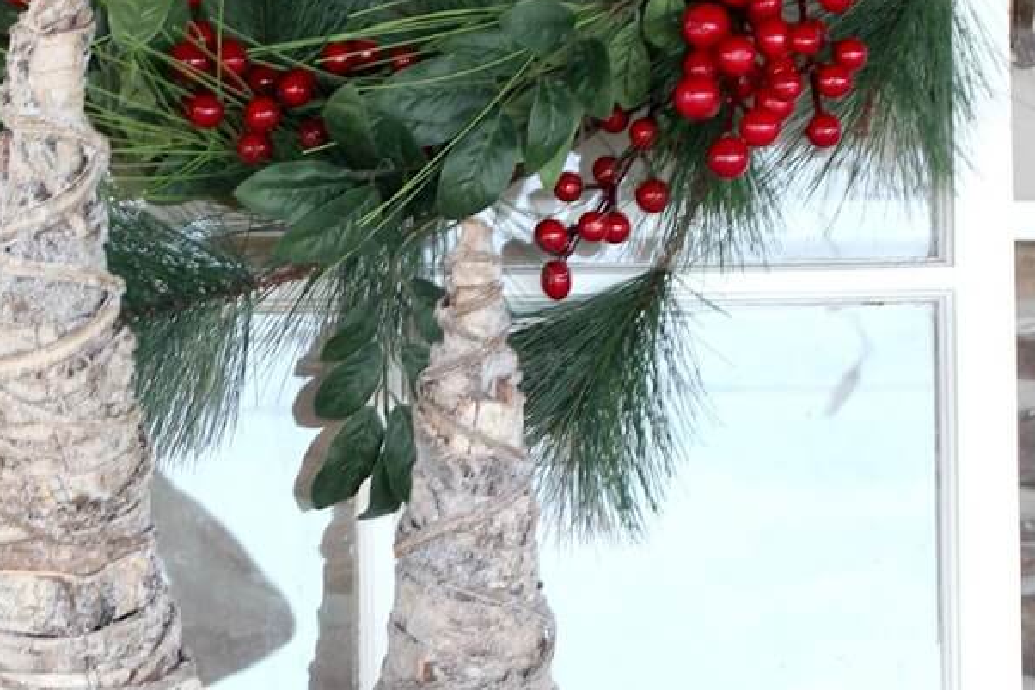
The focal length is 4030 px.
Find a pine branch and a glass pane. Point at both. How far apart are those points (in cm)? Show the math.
Pine branch: pixel (607, 400), depth ≈ 175.5 cm
Glass pane: pixel (205, 539), depth ≈ 180.6 cm
Offset across the image ≈ 18.8 cm
Depth offset = 180.6 − 175.5 = 5.1 cm
Total distance = √(offset across the image² + depth offset²) = √(18.8² + 5.1²) = 19.5 cm
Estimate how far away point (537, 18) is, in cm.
164.1
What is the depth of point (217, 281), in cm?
173.3
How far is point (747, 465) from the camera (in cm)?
181.6
